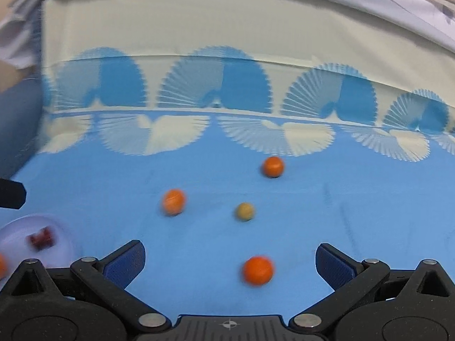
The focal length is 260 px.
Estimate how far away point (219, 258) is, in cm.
33.4
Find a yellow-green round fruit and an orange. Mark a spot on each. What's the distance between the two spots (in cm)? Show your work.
Yellow-green round fruit: at (245, 210), depth: about 38.3 cm
Orange: at (259, 267), depth: about 29.5 cm
Difference across the image: about 6.0 cm
Depth difference = 38.3 - 29.5 = 8.8 cm
Total distance = sqrt(difference across the image^2 + depth difference^2) = sqrt(6.0^2 + 8.8^2) = 10.7 cm
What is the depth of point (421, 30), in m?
0.50
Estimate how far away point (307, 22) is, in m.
0.53
